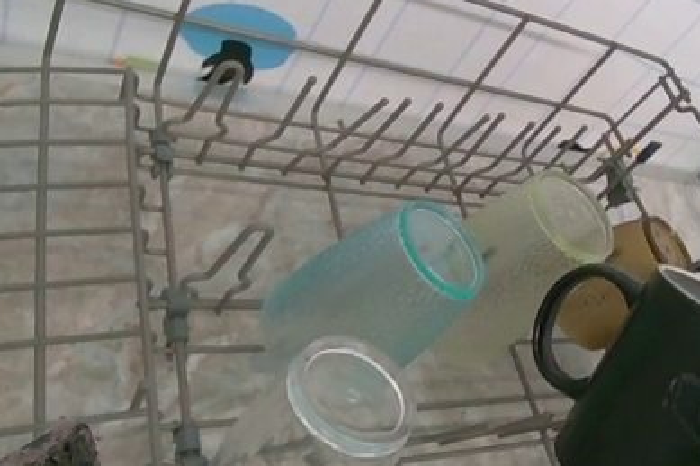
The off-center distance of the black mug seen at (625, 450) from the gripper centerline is 3.1 in to the right.
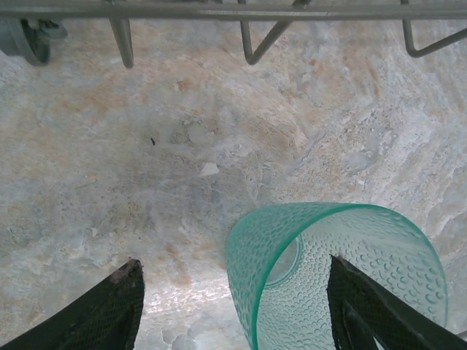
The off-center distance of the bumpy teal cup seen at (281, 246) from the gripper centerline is 0.6 in to the right.
